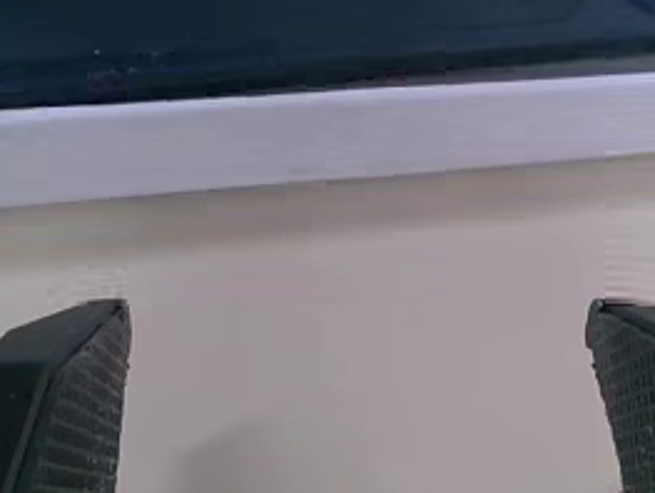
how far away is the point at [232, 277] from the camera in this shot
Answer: ~13.7cm.
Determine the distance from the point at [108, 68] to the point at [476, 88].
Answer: ~5.0cm.
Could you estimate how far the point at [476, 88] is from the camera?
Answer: ~13.7cm.
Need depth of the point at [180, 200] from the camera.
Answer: ~14.2cm.
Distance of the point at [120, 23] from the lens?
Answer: ~12.4cm.
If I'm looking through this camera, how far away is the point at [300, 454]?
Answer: ~12.5cm.
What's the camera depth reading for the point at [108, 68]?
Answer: ~12.2cm.
